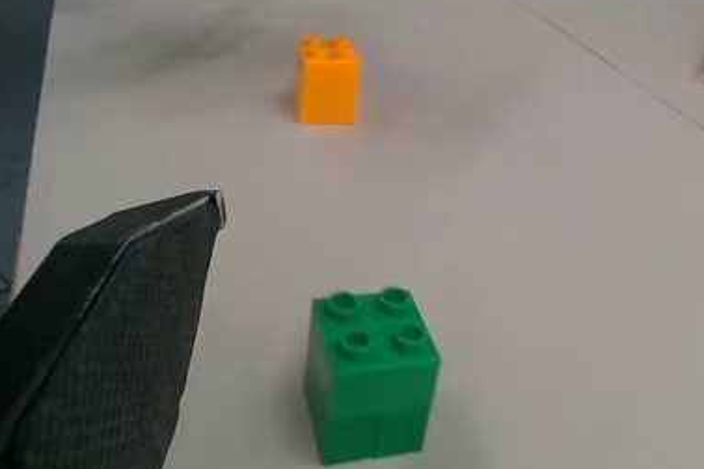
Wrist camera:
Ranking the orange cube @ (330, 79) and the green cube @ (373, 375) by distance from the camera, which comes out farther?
orange cube

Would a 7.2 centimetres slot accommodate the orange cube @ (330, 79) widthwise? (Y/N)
Y

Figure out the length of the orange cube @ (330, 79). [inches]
1.8

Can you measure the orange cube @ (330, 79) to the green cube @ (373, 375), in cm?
21.1

